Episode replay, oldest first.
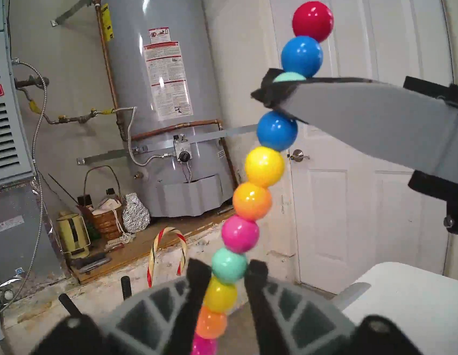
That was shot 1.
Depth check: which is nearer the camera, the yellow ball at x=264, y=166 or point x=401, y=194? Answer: Depth-wise, of the yellow ball at x=264, y=166 and point x=401, y=194, the nearer is the yellow ball at x=264, y=166.
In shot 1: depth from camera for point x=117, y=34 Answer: The range from the camera to point x=117, y=34 is 1.30 metres.
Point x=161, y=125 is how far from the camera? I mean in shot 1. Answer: The camera sees point x=161, y=125 at a depth of 1.36 metres.
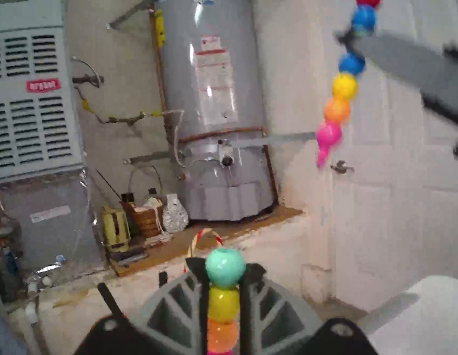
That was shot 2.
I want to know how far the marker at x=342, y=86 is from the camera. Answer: The marker at x=342, y=86 sits 0.17 metres from the camera.
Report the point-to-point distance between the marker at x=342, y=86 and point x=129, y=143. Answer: A straight line from the marker at x=342, y=86 to point x=129, y=143 would be 1.73 metres long.
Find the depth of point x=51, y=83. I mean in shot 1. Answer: Point x=51, y=83 sits 1.47 metres from the camera.
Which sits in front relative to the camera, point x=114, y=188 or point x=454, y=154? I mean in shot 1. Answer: For point x=114, y=188 versus point x=454, y=154, closer to the camera is point x=454, y=154.
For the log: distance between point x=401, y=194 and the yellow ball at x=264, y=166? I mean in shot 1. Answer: In the real scene, point x=401, y=194 and the yellow ball at x=264, y=166 are separated by 1.25 metres, point to point.
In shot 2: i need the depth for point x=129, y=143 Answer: Measured from the camera, point x=129, y=143 is 1.73 metres away.
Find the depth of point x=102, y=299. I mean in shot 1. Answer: Point x=102, y=299 has a depth from the camera of 0.97 metres.
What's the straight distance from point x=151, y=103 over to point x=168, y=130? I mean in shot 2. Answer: As the crow flies, point x=151, y=103 to point x=168, y=130 is 0.45 metres.
